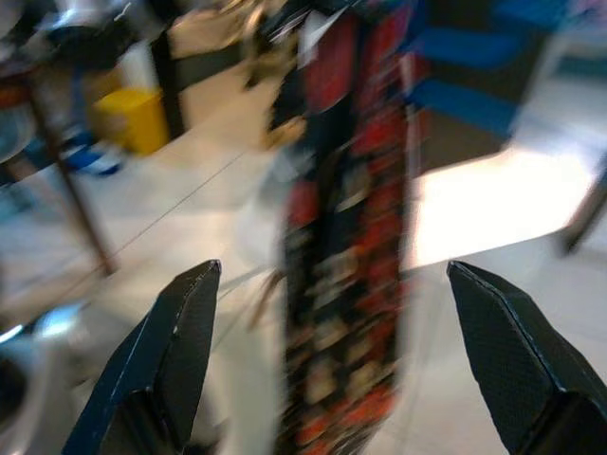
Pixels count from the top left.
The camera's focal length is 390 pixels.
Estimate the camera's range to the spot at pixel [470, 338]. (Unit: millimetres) 102 millimetres.
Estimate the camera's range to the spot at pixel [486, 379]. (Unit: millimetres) 93 millimetres.
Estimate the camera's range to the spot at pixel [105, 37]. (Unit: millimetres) 376 millimetres.
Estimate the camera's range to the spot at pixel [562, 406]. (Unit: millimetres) 67 millimetres.
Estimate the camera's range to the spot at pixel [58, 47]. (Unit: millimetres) 370 millimetres.
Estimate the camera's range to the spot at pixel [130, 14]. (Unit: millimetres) 372 millimetres.
